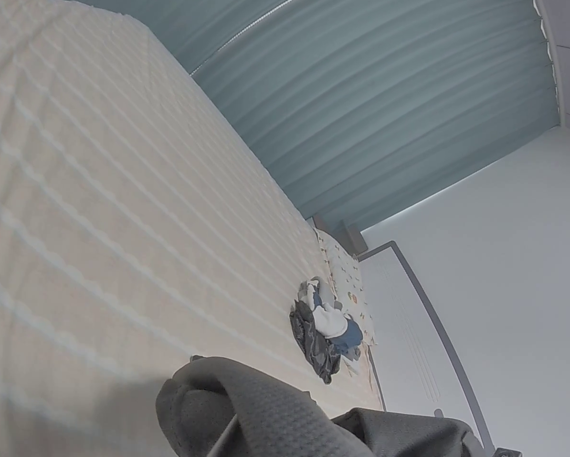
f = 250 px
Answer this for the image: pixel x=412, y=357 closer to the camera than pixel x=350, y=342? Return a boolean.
False
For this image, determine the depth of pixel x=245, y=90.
Roughly 1.476 meters
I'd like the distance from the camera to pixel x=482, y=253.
Roughly 1.301 meters
